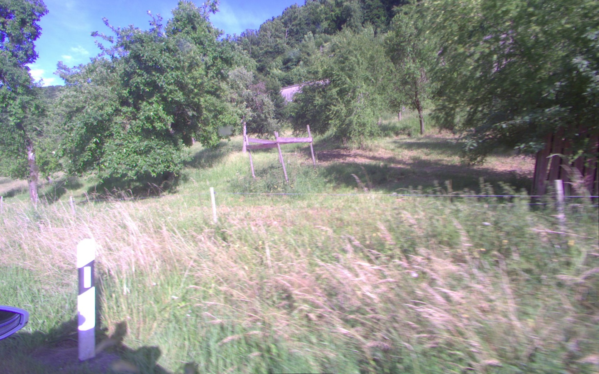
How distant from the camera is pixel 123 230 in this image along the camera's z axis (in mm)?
5660

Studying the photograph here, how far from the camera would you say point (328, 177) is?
10.5m

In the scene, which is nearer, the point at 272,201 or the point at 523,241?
the point at 523,241

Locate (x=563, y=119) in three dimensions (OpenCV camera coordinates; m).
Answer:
(5.16, -1.38, 5.99)

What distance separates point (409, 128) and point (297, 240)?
22.6 m

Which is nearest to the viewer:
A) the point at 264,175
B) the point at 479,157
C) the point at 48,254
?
the point at 48,254

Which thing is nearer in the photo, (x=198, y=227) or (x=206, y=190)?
(x=198, y=227)

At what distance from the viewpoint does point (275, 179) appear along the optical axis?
34.3 ft

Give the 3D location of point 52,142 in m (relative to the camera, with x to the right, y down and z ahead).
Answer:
(-19.38, -3.79, 23.96)

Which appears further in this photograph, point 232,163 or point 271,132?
point 271,132

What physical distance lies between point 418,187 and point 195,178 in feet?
33.0

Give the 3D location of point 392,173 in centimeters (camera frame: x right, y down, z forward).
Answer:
(335, -67, 1115)

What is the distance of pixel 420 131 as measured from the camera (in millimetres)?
24148

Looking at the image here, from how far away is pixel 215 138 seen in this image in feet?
46.7

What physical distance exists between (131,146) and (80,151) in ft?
5.82

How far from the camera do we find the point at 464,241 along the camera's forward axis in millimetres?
3541

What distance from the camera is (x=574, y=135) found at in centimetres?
605

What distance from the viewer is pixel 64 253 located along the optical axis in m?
5.04

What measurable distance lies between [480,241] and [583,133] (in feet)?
16.9

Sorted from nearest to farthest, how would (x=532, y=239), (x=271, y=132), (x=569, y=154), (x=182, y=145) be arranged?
1. (x=532, y=239)
2. (x=569, y=154)
3. (x=182, y=145)
4. (x=271, y=132)

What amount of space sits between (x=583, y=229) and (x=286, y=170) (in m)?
7.57

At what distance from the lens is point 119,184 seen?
1649cm

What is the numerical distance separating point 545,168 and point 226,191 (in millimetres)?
9445
